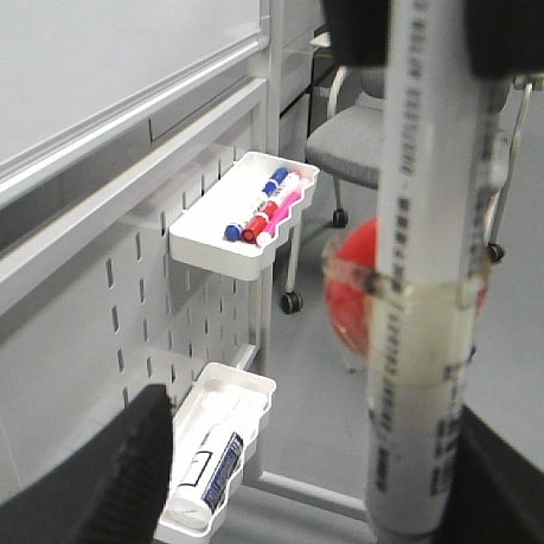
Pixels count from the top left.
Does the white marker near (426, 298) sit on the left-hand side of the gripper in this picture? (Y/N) N
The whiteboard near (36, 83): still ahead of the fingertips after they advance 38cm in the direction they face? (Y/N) N
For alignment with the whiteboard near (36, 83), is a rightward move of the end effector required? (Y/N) N
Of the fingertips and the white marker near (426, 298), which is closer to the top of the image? the white marker near (426, 298)
